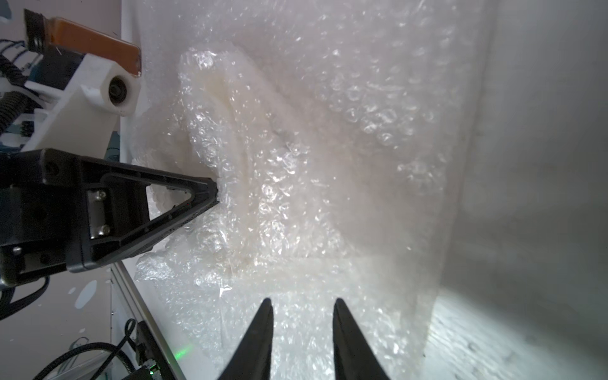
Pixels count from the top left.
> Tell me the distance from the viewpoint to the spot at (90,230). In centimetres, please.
12.4 centimetres.
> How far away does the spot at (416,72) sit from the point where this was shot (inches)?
Looks like 3.9 inches.
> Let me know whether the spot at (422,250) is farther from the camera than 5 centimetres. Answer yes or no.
yes
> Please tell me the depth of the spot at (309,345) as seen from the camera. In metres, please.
It's about 0.152 metres away.
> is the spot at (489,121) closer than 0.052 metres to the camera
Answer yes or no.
no
